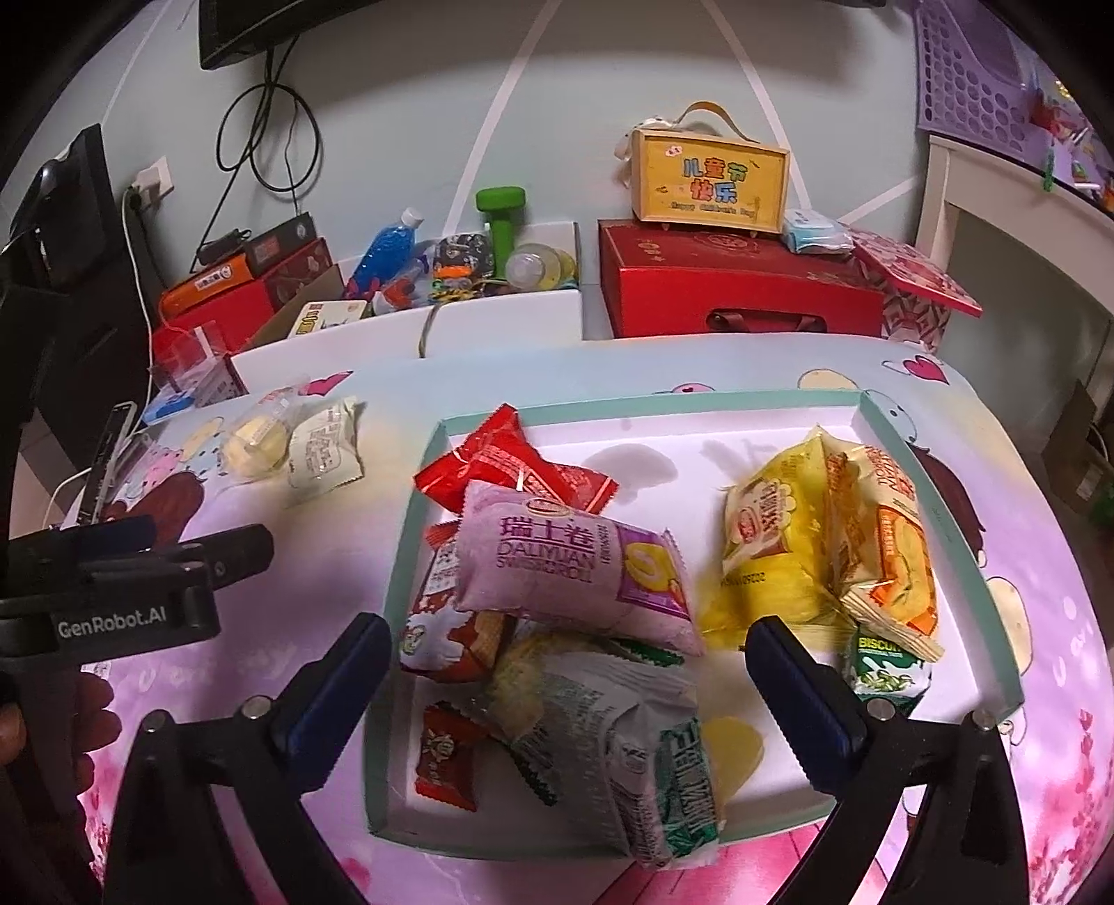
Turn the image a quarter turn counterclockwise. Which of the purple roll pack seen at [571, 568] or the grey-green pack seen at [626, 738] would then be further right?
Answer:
The grey-green pack
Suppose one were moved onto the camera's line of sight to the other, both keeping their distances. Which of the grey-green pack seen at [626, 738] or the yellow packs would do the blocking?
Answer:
The grey-green pack
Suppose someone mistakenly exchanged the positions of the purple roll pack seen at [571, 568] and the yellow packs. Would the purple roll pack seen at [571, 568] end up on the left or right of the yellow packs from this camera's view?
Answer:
Right
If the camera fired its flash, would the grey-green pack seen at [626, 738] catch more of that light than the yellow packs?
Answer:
Yes
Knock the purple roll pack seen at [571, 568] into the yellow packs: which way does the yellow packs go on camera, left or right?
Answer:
Right
